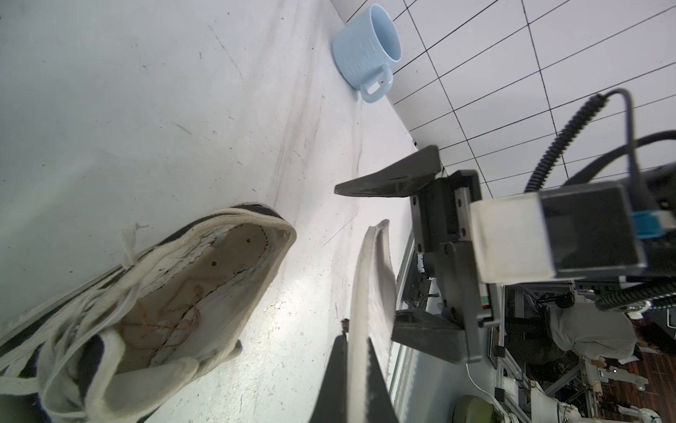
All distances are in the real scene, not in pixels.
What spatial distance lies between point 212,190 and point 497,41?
51.3cm

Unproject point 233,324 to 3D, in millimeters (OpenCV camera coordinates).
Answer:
(-82, 77, 172)

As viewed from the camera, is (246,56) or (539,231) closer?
(539,231)

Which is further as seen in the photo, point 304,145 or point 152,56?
point 304,145

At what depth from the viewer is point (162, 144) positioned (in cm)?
22.0

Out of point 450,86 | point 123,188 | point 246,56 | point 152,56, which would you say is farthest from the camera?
point 450,86

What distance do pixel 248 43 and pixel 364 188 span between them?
258 mm

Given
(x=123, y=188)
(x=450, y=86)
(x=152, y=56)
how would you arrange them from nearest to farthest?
(x=123, y=188) → (x=152, y=56) → (x=450, y=86)

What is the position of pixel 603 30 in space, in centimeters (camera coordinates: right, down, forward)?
(39.1, -26.0, 36.0)

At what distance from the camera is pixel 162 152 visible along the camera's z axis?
219 mm

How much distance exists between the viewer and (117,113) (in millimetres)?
201

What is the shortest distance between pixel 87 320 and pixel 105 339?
1.5cm

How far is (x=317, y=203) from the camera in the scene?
338 mm

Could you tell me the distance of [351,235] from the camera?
37.7cm

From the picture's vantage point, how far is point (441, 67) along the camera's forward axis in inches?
18.89

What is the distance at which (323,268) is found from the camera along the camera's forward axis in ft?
1.076

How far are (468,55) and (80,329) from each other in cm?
59.4

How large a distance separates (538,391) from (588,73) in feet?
2.506

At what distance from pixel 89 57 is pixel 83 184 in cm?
10.1

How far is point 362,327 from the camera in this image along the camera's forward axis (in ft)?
0.252

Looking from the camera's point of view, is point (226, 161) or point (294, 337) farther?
point (294, 337)

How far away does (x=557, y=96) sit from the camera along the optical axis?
1.432 ft

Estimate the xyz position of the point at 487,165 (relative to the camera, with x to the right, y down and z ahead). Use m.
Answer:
(0.345, -0.106, 0.582)
